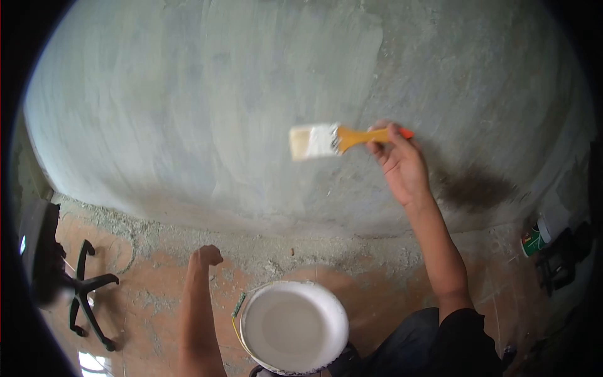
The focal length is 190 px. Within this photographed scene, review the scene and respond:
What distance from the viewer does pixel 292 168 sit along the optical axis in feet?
1.72

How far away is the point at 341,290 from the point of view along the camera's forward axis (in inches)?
26.81

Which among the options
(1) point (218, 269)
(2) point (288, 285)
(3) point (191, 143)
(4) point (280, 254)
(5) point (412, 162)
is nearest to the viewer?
(5) point (412, 162)

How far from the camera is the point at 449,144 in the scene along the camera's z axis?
0.48m

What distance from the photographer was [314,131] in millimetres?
288

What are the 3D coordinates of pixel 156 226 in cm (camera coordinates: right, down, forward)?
(-72.3, 19.6, 68.9)

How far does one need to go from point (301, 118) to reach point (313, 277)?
590 millimetres

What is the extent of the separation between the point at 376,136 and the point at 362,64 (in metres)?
0.18

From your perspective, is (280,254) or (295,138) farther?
(280,254)

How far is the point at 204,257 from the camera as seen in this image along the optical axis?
0.39 m

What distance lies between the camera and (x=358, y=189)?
60.4 centimetres

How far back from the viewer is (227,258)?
0.68 m

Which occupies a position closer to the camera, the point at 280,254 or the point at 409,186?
the point at 409,186

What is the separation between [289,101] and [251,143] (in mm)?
147

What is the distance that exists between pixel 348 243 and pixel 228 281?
536mm

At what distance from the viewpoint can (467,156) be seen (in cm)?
52.2

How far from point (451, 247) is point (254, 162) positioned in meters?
0.50

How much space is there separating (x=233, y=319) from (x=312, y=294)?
0.787 feet

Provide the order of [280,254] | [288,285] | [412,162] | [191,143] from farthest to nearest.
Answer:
[280,254] > [288,285] > [191,143] > [412,162]

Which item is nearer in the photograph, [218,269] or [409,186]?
[409,186]

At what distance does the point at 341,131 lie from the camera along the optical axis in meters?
0.28

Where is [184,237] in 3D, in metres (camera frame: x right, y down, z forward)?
(-0.550, 0.229, 0.700)

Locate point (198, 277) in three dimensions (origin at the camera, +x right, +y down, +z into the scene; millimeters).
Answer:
(-225, 189, 316)
